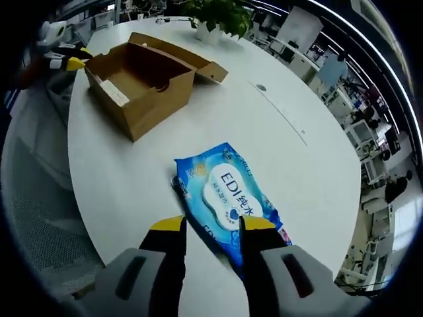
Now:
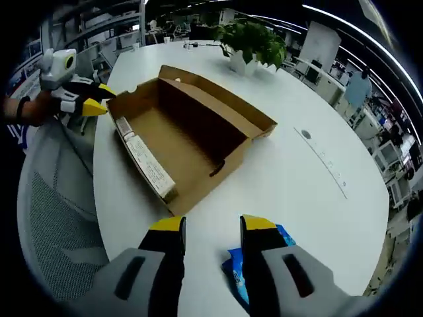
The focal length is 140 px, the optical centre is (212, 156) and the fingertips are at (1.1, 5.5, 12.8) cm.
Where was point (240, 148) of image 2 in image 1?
[185, 78]
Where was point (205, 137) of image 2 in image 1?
[162, 81]
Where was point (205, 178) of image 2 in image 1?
[153, 93]
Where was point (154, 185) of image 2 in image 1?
[117, 103]
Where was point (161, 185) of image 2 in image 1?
[122, 102]
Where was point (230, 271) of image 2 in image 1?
[177, 182]
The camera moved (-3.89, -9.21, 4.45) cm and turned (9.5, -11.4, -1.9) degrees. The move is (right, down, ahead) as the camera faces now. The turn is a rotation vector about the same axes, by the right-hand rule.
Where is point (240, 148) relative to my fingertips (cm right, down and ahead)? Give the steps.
Match in image 1: (185, 78)
Lens distortion: too large to triangulate
Depth ~ 19.7 cm
Right of the camera = (x - centre x) * depth / focal length = (240 - 212) * 19.7 / 140 = 3.9 cm
Down from the camera = (y - centre y) * depth / focal length = (148 - 156) * 19.7 / 140 = -1.1 cm
Offset = (right, down, depth) - fingertips = (3.9, -1.1, 19.7) - (1.1, 5.5, 12.8) = (2.8, -6.6, 6.9) cm
Between the fingers? no
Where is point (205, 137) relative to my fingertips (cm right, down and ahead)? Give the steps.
Match in image 1: (162, 81)
Lens distortion: too large to triangulate
Depth ~ 29.0 cm
Right of the camera = (x - centre x) * depth / focal length = (205 - 212) * 29.0 / 140 = -1.4 cm
Down from the camera = (y - centre y) * depth / focal length = (137 - 156) * 29.0 / 140 = -3.9 cm
Offset = (right, down, depth) - fingertips = (-1.4, -3.9, 29.0) - (1.1, 5.5, 12.8) = (-2.5, -9.4, 16.2) cm
Between the fingers? no
